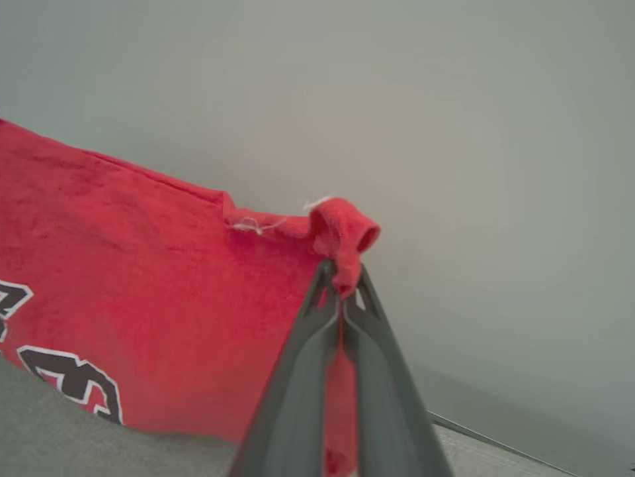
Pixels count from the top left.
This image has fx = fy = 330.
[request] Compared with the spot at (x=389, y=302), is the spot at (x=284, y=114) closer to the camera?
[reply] yes
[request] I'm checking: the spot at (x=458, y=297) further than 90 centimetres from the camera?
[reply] no
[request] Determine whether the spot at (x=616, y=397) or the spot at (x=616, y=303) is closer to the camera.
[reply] the spot at (x=616, y=303)
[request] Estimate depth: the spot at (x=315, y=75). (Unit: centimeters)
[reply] 28 centimetres
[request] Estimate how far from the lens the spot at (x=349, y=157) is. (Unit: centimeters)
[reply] 31 centimetres
